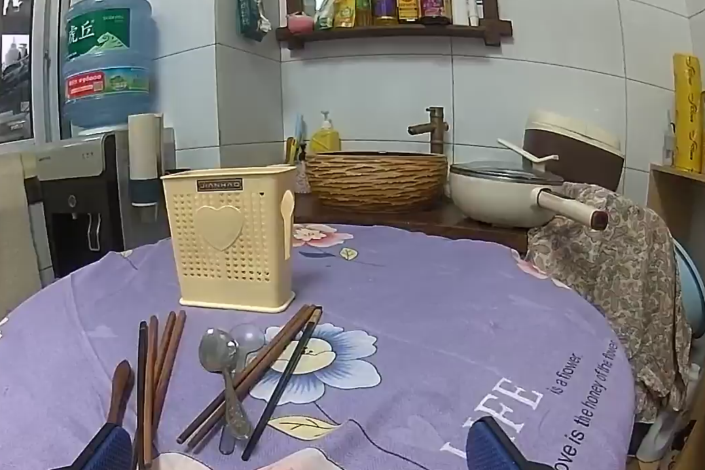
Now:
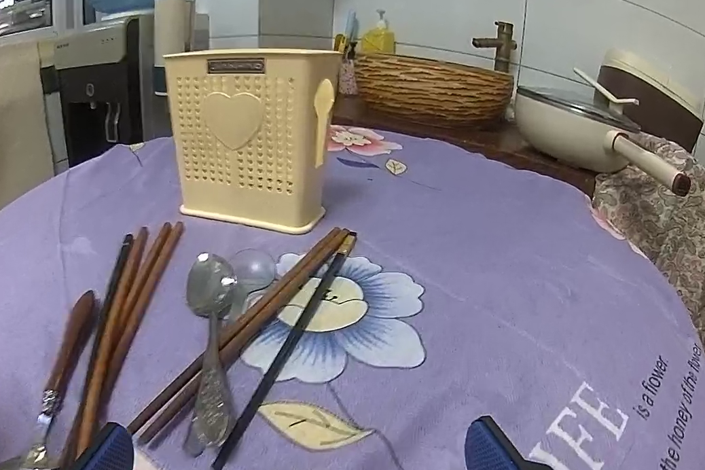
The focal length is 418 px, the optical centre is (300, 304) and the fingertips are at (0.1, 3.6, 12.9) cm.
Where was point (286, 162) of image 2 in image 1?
[263, 257]
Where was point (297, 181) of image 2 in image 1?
[273, 271]
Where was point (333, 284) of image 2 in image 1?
[308, 344]
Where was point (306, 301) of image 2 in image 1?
[290, 356]
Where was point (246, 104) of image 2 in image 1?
[229, 214]
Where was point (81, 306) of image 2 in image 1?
[120, 372]
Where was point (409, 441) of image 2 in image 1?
[374, 424]
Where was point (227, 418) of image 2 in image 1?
[248, 425]
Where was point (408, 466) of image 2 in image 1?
[376, 439]
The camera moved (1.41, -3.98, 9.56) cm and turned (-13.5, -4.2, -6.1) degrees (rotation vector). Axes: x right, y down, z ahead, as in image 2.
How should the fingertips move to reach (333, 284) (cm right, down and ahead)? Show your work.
Same point in image 1: (308, 344)
Lens distortion: small
Without the rotation = (308, 344) rotated by (13.5, 4.2, 6.1) degrees = (340, 247)
Shift in y = 247 - 284 = -37 px
Pixels from centre = 247 - 304 = -57 px
Depth = (focal length * move down - pixels from centre * move ahead) / shift = (418 * (-3.98) - (-57) * 9.56) / (-37) = (-1663.64 - (-544.92)) / (-37) = -1118.72 / (-37) = 30.2 cm
Right of the camera = (x - centre x) * depth / focal length = (333 - 300) * 30.2 / 418 = 2.4 cm
Down from the camera = (y - centre y) * depth / focal length = (284 - 304) * 30.2 / 418 = -1.4 cm
Offset = (right, down, depth) - fingertips = (2.4, -1.4, 30.2) - (0.1, 3.6, 12.9) = (2.3, -5.0, 17.3) cm
Would closing now pinch that exact spot? no
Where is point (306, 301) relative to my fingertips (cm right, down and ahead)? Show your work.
Same point in image 1: (290, 356)
Lens distortion: small
Without the rotation = (290, 356) rotated by (13.5, 4.2, 6.1) degrees = (321, 257)
Shift in y = 257 - 301 = -44 px
Pixels from centre = 257 - 304 = -47 px
Depth = (focal length * move down - pixels from centre * move ahead) / shift = (418 * (-3.98) - (-47) * 9.56) / (-44) = (-1663.64 - (-449.32)) / (-44) = -1214.32 / (-44) = 27.6 cm
Right of the camera = (x - centre x) * depth / focal length = (306 - 300) * 27.6 / 418 = 0.4 cm
Down from the camera = (y - centre y) * depth / focal length = (301 - 304) * 27.6 / 418 = -0.2 cm
Offset = (right, down, depth) - fingertips = (0.4, -0.2, 27.6) - (0.1, 3.6, 12.9) = (0.3, -3.8, 14.7) cm
Would closing now pinch that exact spot? no
